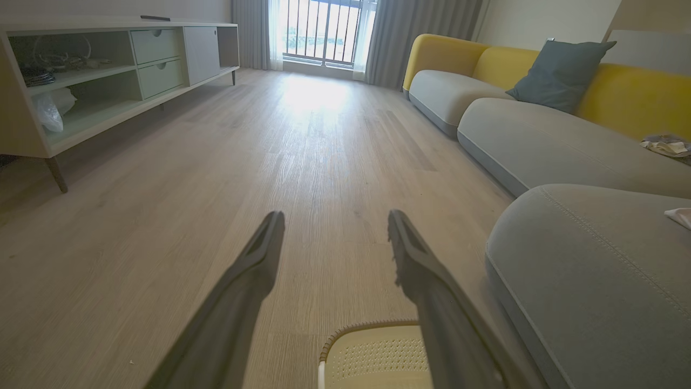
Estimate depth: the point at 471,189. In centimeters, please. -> Looks like 126.5 centimeters.
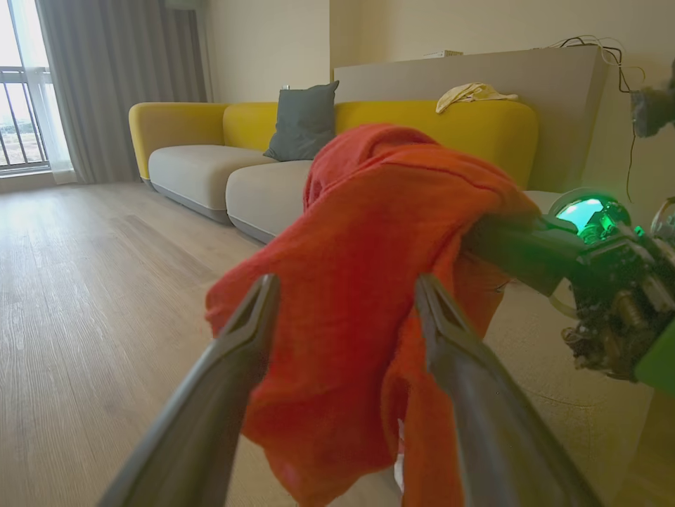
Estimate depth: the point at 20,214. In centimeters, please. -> Looks like 222.0 centimeters.
